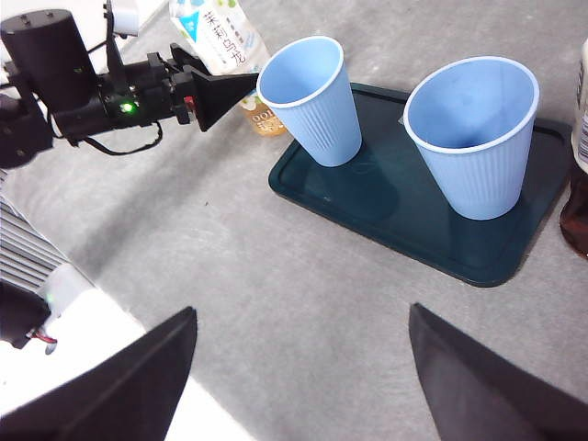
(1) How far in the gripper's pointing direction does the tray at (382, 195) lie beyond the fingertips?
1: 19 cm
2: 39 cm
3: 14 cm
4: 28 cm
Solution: 4: 28 cm
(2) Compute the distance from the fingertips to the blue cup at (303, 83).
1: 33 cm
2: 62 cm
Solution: 1: 33 cm
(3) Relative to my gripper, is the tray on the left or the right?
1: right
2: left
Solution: 1: right
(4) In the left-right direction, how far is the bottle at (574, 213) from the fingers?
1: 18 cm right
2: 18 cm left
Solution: 1: 18 cm right
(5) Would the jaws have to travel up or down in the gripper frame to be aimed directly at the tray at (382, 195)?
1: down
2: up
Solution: 1: down
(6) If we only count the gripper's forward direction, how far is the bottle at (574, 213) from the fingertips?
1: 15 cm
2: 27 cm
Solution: 1: 15 cm
